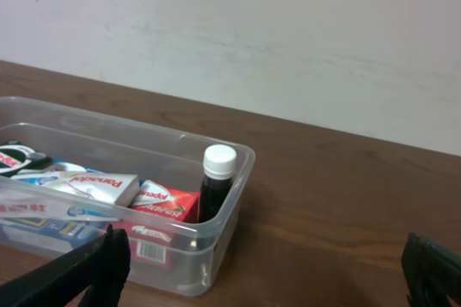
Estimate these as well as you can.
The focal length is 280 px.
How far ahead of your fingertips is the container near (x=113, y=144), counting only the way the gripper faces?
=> Approx. 9.5 inches.
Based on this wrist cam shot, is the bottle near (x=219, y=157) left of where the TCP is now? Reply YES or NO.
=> YES.
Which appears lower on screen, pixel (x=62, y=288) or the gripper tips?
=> Pixel (x=62, y=288).
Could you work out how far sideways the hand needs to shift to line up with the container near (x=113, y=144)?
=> Left by 7.5 inches.
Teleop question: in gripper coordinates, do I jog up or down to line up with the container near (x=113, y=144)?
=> Down.
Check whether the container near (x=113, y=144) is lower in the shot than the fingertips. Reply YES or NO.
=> NO.
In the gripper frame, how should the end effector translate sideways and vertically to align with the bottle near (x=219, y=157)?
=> Left by 1.7 inches / down by 1.5 inches.
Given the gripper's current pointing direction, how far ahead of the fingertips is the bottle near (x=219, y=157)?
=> Approx. 6.1 inches.
